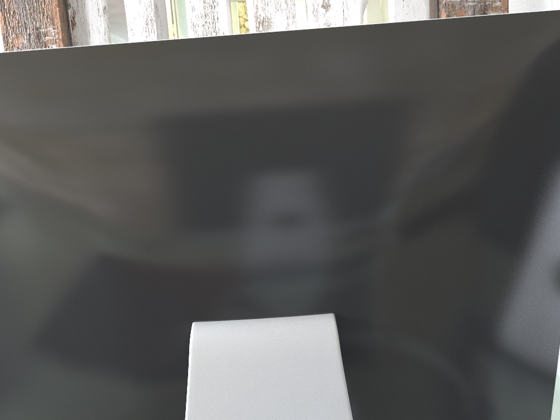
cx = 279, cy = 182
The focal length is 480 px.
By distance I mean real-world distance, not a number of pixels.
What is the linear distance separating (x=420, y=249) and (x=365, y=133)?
9cm

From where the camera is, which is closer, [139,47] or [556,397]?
[139,47]

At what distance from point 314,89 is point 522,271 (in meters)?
0.21

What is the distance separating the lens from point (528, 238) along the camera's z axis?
358 millimetres

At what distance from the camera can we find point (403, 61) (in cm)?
32

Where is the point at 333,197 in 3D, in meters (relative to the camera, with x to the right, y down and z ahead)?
(0.04, 0.01, 0.33)

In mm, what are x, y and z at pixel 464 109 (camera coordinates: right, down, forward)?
(123, -49, 324)

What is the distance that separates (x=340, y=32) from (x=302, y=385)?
244 mm

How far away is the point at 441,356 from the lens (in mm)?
376

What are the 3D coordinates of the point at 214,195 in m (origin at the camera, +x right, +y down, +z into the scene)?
(-0.05, 0.01, 0.33)

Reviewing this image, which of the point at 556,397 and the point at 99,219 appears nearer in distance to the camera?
the point at 99,219

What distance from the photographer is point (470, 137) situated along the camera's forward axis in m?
0.33

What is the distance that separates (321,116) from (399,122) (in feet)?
0.17

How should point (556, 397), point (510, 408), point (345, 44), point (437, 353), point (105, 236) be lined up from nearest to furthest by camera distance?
point (345, 44), point (105, 236), point (437, 353), point (510, 408), point (556, 397)

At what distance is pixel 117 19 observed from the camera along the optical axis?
8205 mm

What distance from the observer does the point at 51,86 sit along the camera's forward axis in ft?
1.07

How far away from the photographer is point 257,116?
326 millimetres

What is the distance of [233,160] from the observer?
13.0 inches

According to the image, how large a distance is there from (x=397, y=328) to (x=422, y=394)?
2.7 inches

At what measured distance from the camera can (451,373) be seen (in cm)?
38

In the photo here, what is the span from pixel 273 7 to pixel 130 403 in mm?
1255

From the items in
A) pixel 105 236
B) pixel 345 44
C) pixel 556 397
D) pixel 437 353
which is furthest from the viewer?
pixel 556 397

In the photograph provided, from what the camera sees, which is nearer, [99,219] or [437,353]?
[99,219]
